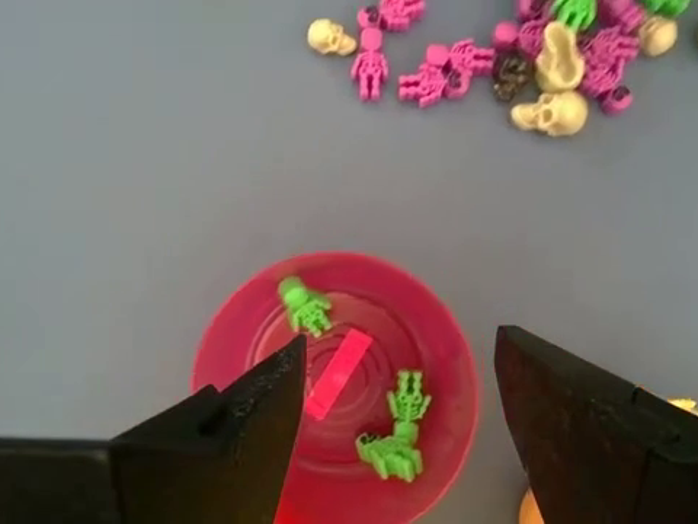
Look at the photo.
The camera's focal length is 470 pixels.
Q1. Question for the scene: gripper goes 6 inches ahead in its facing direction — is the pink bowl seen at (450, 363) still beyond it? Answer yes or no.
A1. No.

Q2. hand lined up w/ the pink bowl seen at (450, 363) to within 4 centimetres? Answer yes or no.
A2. No.

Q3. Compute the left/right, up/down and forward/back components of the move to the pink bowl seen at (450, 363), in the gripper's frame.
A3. Right 1.4 inches, down 2.2 inches, forward 3.4 inches.

